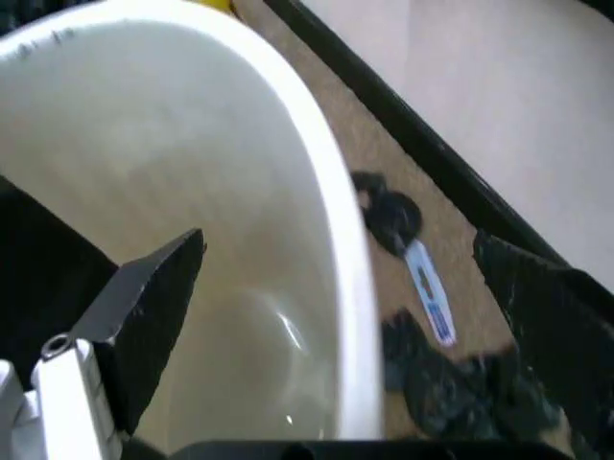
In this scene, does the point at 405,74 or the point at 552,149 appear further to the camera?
the point at 405,74

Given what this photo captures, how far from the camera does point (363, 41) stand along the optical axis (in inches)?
15.16

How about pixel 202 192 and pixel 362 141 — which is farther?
pixel 362 141

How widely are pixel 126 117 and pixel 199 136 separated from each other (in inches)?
1.72

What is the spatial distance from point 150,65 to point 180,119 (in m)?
0.027

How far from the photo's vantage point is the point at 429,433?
30.8 cm

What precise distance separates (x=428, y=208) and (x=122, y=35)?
0.335 m

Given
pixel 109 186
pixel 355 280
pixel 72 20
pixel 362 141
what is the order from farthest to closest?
pixel 362 141 → pixel 109 186 → pixel 72 20 → pixel 355 280

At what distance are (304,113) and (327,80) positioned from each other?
375 mm

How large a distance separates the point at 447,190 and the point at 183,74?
1.039 feet

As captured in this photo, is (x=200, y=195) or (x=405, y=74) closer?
(x=200, y=195)

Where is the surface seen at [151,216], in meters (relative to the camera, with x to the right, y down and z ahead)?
(-0.113, -0.009, 0.228)

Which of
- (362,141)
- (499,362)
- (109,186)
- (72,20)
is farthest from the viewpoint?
(362,141)

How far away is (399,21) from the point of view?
0.318 meters

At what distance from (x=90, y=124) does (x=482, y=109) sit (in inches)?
12.32

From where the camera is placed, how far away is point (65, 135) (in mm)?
186

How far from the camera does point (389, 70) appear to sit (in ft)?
1.218

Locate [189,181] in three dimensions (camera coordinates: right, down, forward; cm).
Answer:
(-7.8, -2.6, 21.0)

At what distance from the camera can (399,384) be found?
0.327 m

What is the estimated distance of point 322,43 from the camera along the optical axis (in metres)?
0.462

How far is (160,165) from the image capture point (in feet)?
0.673

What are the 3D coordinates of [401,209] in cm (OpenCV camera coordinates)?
(12.0, -2.2, 38.7)

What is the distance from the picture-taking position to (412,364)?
1.086 ft
